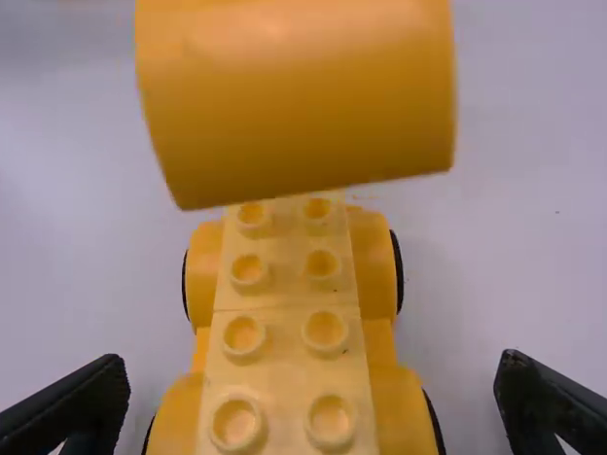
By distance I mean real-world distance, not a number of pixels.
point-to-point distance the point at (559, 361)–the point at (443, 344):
3.4 cm
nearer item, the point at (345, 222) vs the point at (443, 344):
the point at (345, 222)
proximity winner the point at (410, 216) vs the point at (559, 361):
the point at (559, 361)
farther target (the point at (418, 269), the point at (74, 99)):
the point at (74, 99)
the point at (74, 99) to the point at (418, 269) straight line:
22.1 cm
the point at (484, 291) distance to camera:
12.8 cm
